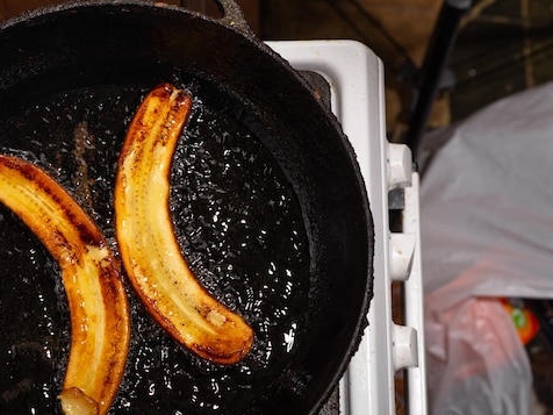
What would you say the width of the caramelized banana located at column 160, row 240 is?
(A) 90mm
(B) 36mm
(C) 57mm
Answer:
B
What would a ruler say the caramelized banana located at column 160, row 240 is, lengthwise?
(A) 56mm
(B) 160mm
(C) 33mm
(D) 95mm
Answer:
B
